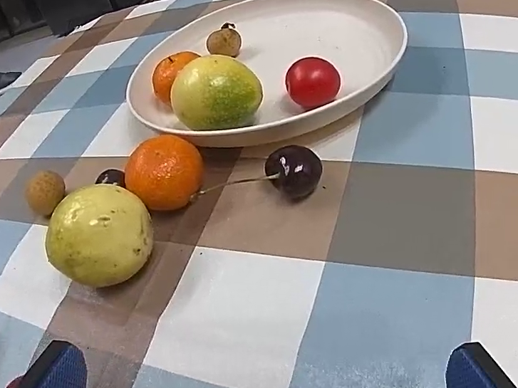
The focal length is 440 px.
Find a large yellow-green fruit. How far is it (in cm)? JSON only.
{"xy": [97, 240], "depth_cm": 20.0}
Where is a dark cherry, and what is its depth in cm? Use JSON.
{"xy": [295, 169], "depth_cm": 22.9}
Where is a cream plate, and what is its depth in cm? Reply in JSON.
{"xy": [354, 31], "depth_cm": 33.8}
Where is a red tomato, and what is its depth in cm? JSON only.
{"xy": [311, 80], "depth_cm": 26.4}
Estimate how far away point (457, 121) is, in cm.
25.2
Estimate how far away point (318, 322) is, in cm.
19.1
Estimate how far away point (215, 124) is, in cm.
26.2
